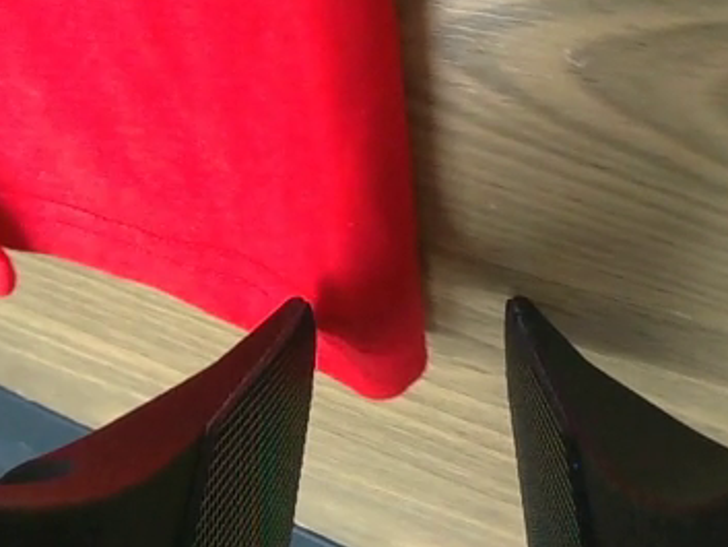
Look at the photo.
**Using depth, how far is the spot at (582, 368) from the spot at (215, 133)?
[A] 3 cm
[B] 5 cm
[C] 2 cm
[D] 8 cm**
D

**Using depth, how far is the spot at (229, 527) from the spot at (126, 211)?
[A] 16 cm
[B] 10 cm
[C] 4 cm
[D] 6 cm**
B

**Using depth, how far is the spot at (262, 234) from the spot at (545, 438)?
[A] 33 cm
[B] 8 cm
[C] 16 cm**
B

